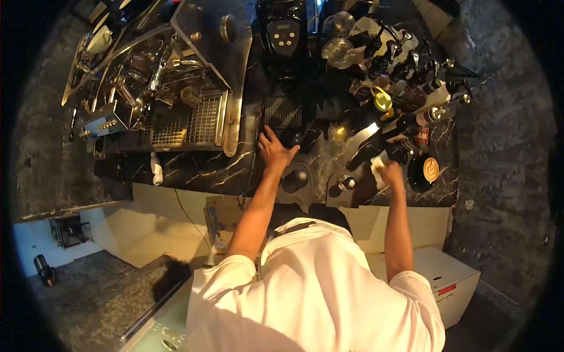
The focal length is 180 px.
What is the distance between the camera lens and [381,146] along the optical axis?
2.069 feet

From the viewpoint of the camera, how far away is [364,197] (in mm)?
653

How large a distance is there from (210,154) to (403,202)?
2.235 ft

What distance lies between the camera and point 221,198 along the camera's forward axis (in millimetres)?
1564

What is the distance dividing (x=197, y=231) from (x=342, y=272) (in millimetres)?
1716

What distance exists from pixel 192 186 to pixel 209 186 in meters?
0.089

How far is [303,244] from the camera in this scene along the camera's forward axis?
430mm

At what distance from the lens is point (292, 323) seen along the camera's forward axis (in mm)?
173

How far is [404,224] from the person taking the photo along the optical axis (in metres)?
0.406

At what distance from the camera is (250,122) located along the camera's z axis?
2.144 feet

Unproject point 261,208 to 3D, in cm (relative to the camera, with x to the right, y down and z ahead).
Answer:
(-6.4, 7.5, 46.0)

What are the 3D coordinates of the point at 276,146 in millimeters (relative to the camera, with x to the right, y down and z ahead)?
(-32, -100, 556)

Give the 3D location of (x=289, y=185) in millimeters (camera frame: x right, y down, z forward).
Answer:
(10, 23, 625)

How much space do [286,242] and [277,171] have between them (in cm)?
19.8

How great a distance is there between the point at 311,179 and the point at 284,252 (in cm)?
29.7

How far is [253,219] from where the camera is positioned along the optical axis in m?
0.447

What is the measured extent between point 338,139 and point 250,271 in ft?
1.711

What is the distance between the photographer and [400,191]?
1.439 ft
